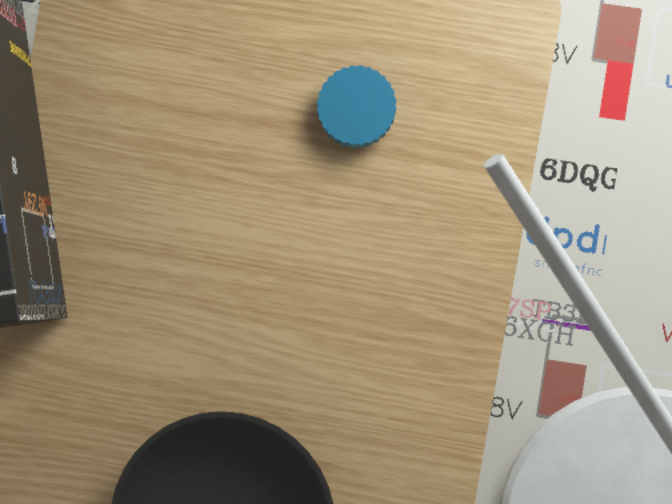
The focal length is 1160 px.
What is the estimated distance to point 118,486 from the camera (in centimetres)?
58.5

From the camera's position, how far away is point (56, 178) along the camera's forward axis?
621mm

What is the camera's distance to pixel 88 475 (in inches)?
24.16

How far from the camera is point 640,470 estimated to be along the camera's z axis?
59.7 centimetres

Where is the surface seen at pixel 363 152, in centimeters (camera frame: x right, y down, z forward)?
(1.4, -5.2, 61.9)

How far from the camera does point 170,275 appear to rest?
2.027 feet

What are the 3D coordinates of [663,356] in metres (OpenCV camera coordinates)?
(0.171, 0.055, 0.613)

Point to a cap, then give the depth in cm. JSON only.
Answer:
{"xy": [356, 107], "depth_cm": 60.6}

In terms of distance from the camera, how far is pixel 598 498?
59.6 cm

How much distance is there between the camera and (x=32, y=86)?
61.9 cm

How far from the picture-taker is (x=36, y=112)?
61.9 cm
